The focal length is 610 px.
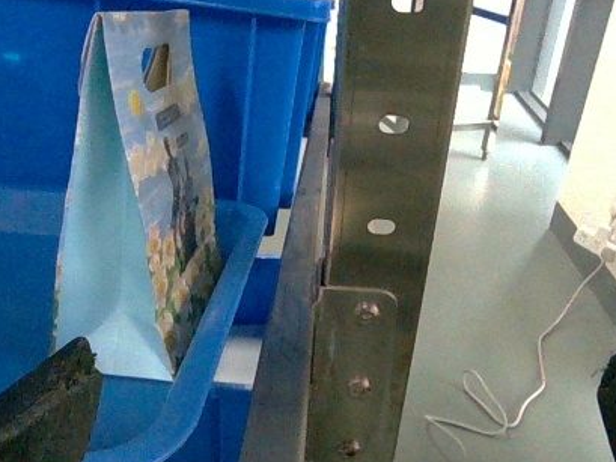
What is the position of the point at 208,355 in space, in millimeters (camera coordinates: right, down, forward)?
(-39, 49, 239)

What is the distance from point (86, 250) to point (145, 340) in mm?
47

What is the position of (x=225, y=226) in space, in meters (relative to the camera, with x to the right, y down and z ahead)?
(-0.054, -0.003, 0.398)

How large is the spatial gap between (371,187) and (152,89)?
0.344 ft

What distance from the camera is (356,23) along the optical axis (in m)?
0.231

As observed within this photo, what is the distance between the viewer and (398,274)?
288 mm

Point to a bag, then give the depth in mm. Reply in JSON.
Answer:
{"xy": [142, 196], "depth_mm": 239}

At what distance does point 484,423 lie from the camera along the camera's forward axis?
139.0 centimetres

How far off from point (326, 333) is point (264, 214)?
4.69 inches

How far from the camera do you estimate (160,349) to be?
25.9 cm

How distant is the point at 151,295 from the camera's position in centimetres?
25.2

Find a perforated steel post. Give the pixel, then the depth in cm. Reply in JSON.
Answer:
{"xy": [389, 152], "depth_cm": 25.7}

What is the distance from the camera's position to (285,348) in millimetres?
264

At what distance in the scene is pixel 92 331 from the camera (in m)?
0.261

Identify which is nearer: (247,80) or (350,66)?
(350,66)

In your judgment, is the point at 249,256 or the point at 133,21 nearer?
the point at 133,21

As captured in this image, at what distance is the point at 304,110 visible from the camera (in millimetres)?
430

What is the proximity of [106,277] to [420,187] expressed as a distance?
141 millimetres

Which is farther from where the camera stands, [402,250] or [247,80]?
[247,80]

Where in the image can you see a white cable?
(517, 416)
